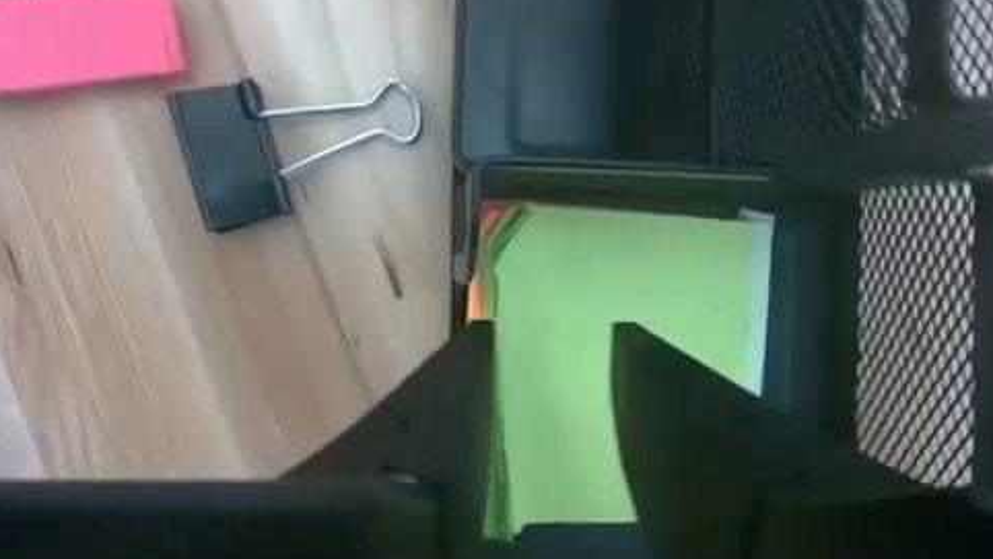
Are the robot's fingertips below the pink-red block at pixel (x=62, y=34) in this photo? Yes.
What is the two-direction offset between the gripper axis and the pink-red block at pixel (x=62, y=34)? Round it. 11 centimetres left; 4 centimetres up.
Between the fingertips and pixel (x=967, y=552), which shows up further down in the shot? Pixel (x=967, y=552).
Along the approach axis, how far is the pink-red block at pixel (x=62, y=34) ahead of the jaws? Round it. About 6 centimetres.
